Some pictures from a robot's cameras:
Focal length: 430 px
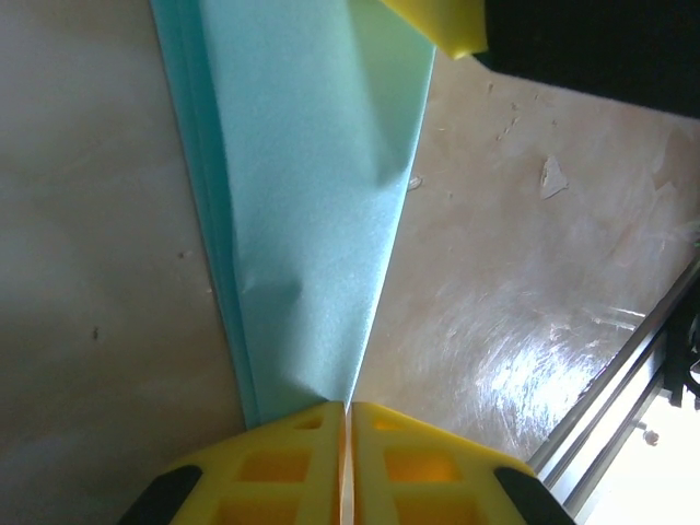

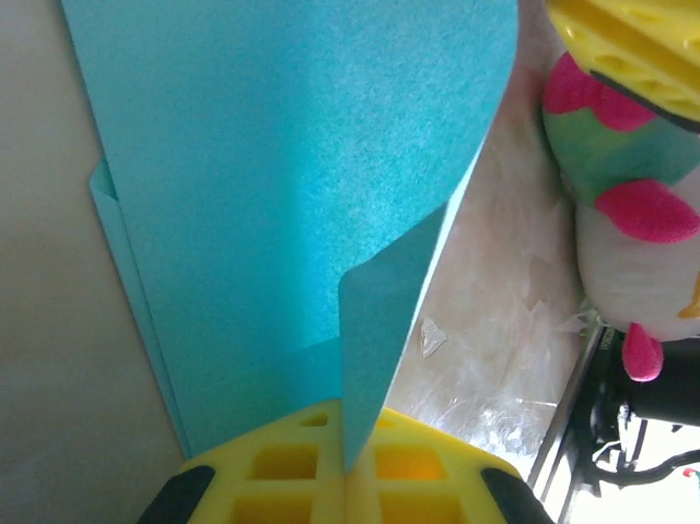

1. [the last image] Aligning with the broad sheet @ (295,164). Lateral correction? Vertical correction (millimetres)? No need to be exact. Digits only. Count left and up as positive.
(+11, +50)
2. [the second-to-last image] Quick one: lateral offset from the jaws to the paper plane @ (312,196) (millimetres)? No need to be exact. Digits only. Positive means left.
+6
